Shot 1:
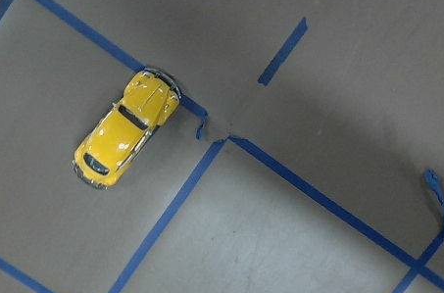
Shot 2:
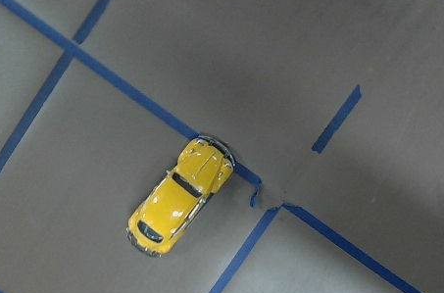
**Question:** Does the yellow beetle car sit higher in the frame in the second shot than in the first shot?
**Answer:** no

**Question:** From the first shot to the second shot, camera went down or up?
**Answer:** up

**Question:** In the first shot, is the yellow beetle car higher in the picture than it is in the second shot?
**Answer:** yes

